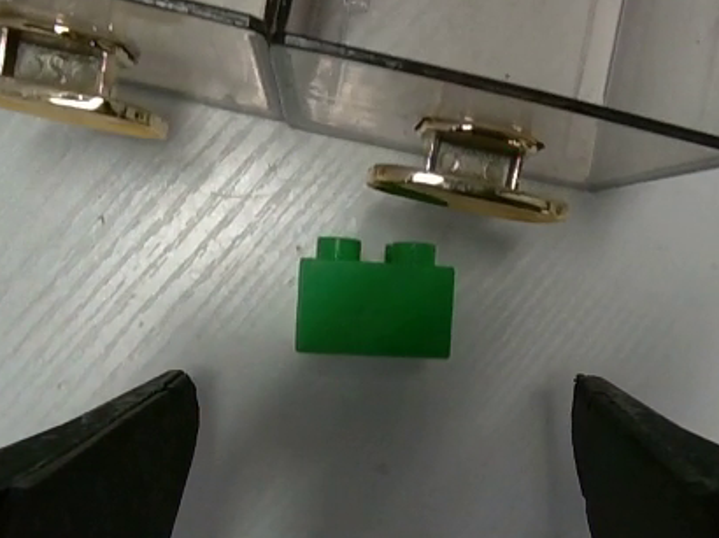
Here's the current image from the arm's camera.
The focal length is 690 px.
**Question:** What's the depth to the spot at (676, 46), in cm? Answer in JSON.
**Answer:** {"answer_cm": 14.2}

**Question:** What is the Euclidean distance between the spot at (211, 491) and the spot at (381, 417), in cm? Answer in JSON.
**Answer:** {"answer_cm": 4.5}

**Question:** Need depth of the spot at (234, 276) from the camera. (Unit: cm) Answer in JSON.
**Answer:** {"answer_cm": 16.8}

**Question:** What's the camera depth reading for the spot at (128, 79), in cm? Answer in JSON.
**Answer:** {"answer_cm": 16.0}

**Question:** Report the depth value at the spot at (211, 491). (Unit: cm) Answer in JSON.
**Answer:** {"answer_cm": 16.9}

